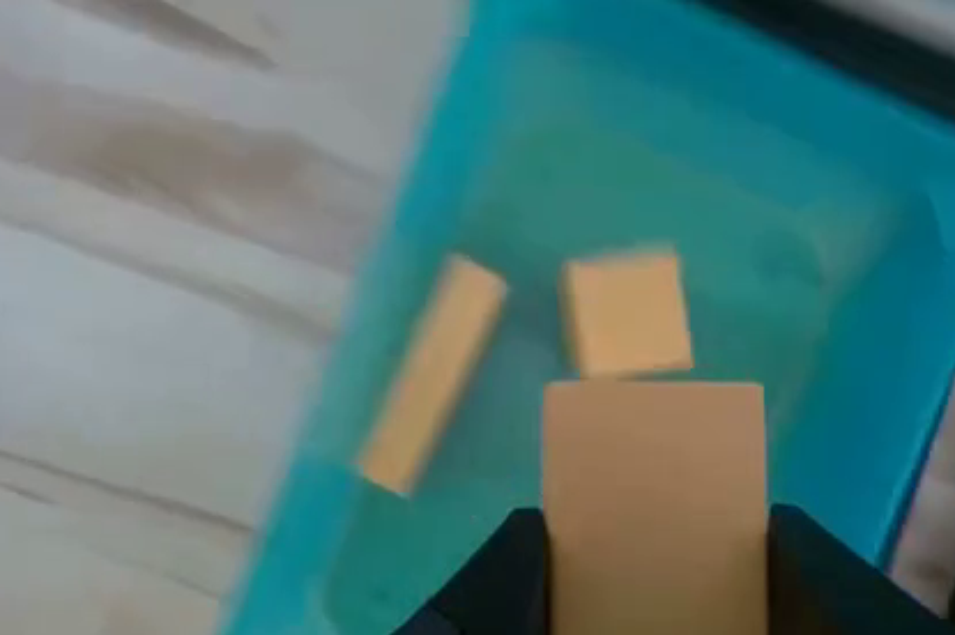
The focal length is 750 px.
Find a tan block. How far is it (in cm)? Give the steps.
Position in the image: (622, 288)
Edge pixels: (567, 322), (684, 308)
Apparent size = √((684 − 567)² + (322 − 308)²) = 118 px
True size ≈ 3.1 cm
Distance from the camera = focal length × true size ÷ apparent size = 750 × 3.1 ÷ 118 = 19.7 cm
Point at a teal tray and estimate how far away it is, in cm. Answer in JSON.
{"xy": [643, 127], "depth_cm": 22.6}
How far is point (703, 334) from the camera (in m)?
0.23
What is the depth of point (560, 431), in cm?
9.9
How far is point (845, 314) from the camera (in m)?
0.23
